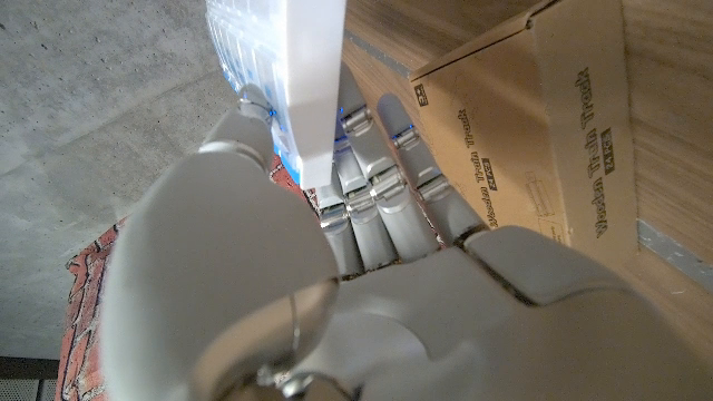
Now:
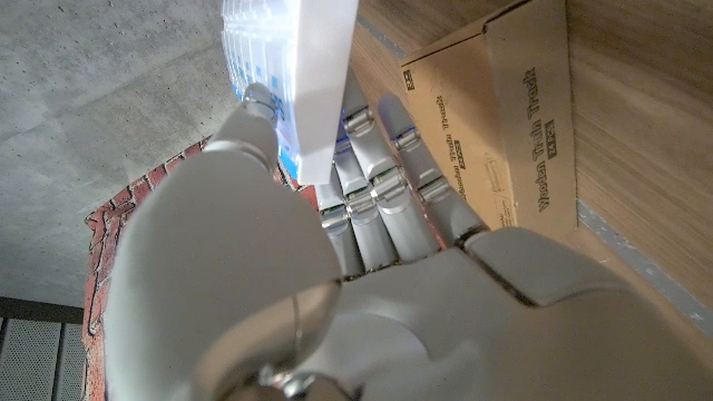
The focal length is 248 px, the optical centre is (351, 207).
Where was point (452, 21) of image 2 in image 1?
[466, 31]
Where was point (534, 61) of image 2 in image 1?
[587, 60]
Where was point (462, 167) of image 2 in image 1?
[493, 189]
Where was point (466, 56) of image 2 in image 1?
[501, 59]
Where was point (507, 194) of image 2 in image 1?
[559, 219]
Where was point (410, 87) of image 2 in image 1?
[423, 103]
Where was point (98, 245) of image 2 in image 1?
[79, 293]
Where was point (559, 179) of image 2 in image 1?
[618, 198]
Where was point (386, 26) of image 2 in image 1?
[385, 44]
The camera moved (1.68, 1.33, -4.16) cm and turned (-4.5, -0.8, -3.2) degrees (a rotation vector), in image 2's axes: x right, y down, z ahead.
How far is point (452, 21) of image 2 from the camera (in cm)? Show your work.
In image 1: (466, 31)
Lens distortion: small, but non-square pixels can throw off triangulation
Depth by eye ≈ 28.7 cm
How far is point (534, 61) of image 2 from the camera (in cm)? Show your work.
In image 1: (587, 60)
Lens distortion: small, but non-square pixels can throw off triangulation
Depth by eye ≈ 19.1 cm
